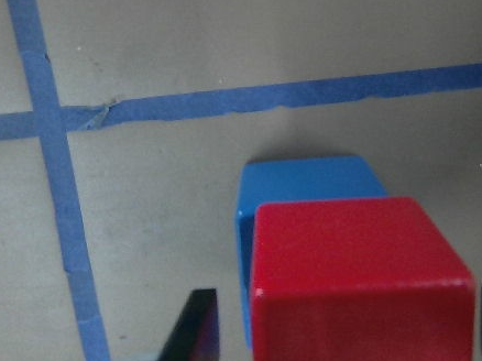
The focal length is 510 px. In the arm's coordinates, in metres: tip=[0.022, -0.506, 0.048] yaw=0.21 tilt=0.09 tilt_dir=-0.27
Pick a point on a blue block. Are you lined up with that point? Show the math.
Blue block: pixel (332, 177)
Where the gripper would land: (328, 242)
Gap right in the picture ≈ -0.001 m
Gap up in the picture ≈ 0.034 m
Picture right, in the arm's axes = (cos(yaw), sin(yaw)) = (cos(0.21), sin(0.21)) = (0.978, 0.208)
Picture up, in the arm's axes = (-sin(yaw), cos(yaw)) = (-0.208, 0.978)
Move = gap right × picture right + gap up × picture up = -0.001 × (0.978, 0.208) + 0.034 × (-0.208, 0.978) = (-0.008, 0.033) m
Goal = tip + move = (0.022, -0.506) + (-0.008, 0.033) = (0.014, -0.473) m
Distance to move = √((-0.008)² + 0.033²) = 0.034 m
Lined up (within 0.02 m)? 0.034 ≥ 0.02, so no
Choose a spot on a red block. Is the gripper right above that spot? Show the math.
Red block: pixel (364, 295)
Where the gripper would land: (328, 242)
Gap right in the picture ≈ -0.003 m
Gap up in the picture ≈ 0.028 m (measured in the arm's xy plane; from this camera angle, the point appears below the landing spot)
Picture right, in the arm's axes = (cos(yaw), sin(yaw)) = (cos(0.21), sin(0.21)) = (0.978, 0.208)
Picture up, in the arm's axes = (-sin(yaw), cos(yaw)) = (-0.208, 0.978)
Move = gap right × picture right + gap up × picture up = -0.003 × (0.978, 0.208) + 0.028 × (-0.208, 0.978) = (-0.009, 0.027) m
Goal = tip + move = (0.022, -0.506) + (-0.009, 0.027) = (0.013, -0.479) m
Distance to move = √((-0.009)² + 0.027²) = 0.028 m
Lined up (within 0.02 m)? 0.028 ≥ 0.02, so no
